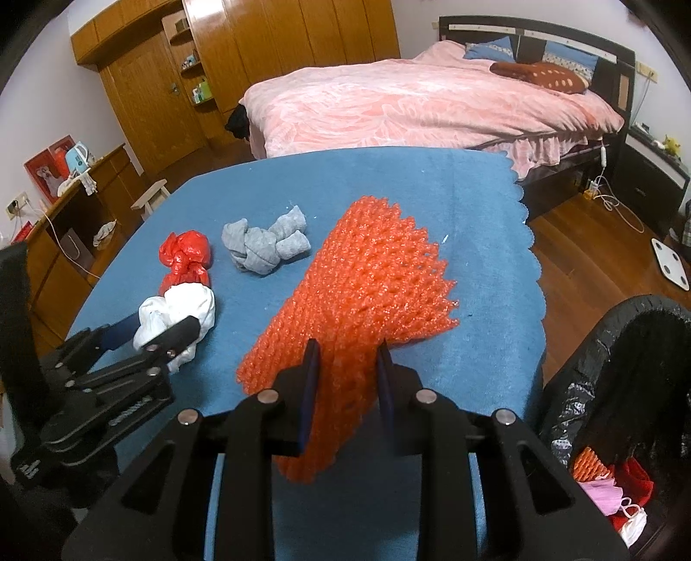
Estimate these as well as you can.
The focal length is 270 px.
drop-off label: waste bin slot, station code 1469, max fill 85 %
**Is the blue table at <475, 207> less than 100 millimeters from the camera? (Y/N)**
N

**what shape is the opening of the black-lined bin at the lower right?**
rounded, roughly oval

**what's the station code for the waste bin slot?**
The station code is 1469.

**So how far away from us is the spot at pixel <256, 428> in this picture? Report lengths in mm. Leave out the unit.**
61

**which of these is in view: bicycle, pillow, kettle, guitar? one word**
pillow

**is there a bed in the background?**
yes, at the back

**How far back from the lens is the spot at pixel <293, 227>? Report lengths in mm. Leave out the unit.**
224

